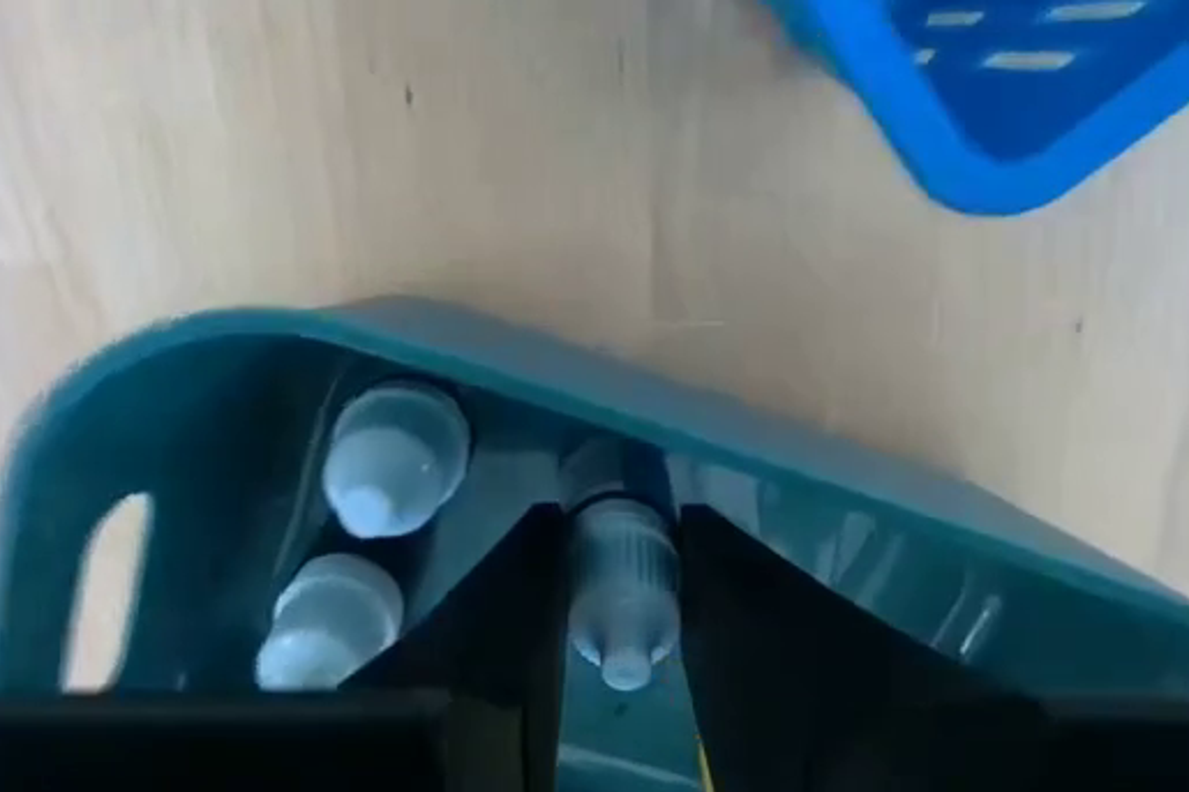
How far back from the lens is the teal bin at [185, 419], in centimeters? 9.2 cm.
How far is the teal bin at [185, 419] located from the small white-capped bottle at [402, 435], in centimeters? 2.8 cm.
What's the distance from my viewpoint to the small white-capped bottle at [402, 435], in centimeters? 9.0 cm.
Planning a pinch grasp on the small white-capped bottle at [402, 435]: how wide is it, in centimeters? 1.7 cm.
